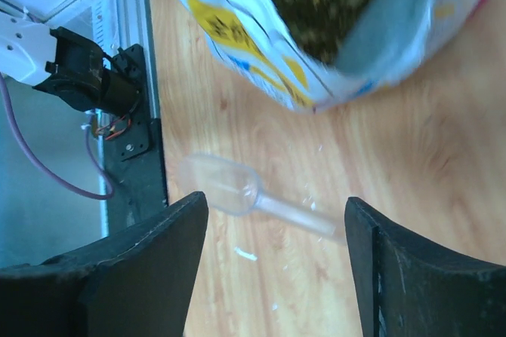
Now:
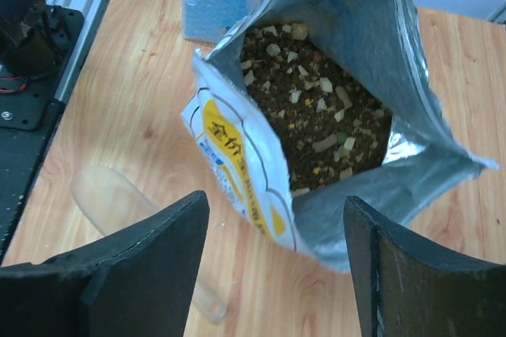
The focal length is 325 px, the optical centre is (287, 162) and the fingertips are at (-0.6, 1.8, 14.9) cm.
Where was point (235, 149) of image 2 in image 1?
[243, 37]
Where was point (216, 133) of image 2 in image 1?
[219, 32]
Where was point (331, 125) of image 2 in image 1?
out of view
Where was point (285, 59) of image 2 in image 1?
out of view
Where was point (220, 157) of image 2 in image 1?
[243, 58]
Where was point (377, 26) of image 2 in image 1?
out of view
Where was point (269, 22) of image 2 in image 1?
out of view
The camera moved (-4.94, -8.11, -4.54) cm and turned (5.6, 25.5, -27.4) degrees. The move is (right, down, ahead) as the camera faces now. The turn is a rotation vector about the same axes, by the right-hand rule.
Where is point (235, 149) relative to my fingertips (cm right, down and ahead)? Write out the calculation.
Same point in image 1: (243, 37)
Lens distortion: small
Corrected for the turn = (243, 37) rotated by (-5.6, -25.5, 27.4) degrees = (153, 16)
Disparity in y = 16 - 149 = -133 px
Pixels from centre = 16 - 162 = -146 px
Depth = (focal length × move down - pixels from centre × move ahead) / disparity = (325 × (-8.11) - (-146) × (-4.54)) / (-133) = (-2635.75 - 662.84) / (-133) = -3298.59 / (-133) = 24.8 cm
Right of the camera = (x - centre x) × depth / focal length = (235 - 287) × 24.8 / 325 = -4.0 cm
Down from the camera = (y - centre y) × depth / focal length = (149 - 162) × 24.8 / 325 = -1.0 cm
From the fingertips = (right, down, depth) - fingertips = (-4.0, -1.0, 24.8) - (-0.6, 1.8, 14.9) = (-3.4, -2.8, 9.9) cm
Would closing now pinch that exact spot? no
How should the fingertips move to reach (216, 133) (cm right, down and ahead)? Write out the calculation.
Same point in image 1: (219, 32)
Lens distortion: small
Corrected for the turn = (219, 32) rotated by (-5.6, -25.5, 27.4) degrees = (130, -6)
Disparity in y = -6 - 133 = -139 px
Pixels from centre = -6 - 162 = -168 px
Depth = (focal length × move down - pixels from centre × move ahead) / disparity = (325 × (-8.11) - (-168) × (-4.54)) / (-139) = (-2635.75 - 762.72) / (-139) = -3398.47 / (-139) = 24.4 cm
Right of the camera = (x - centre x) × depth / focal length = (216 - 287) × 24.4 / 325 = -5.3 cm
Down from the camera = (y - centre y) × depth / focal length = (133 - 162) × 24.4 / 325 = -2.2 cm
From the fingertips = (right, down, depth) - fingertips = (-5.3, -2.2, 24.4) - (-0.6, 1.8, 14.9) = (-4.7, -4.0, 9.5) cm
Would closing now pinch that exact spot? no
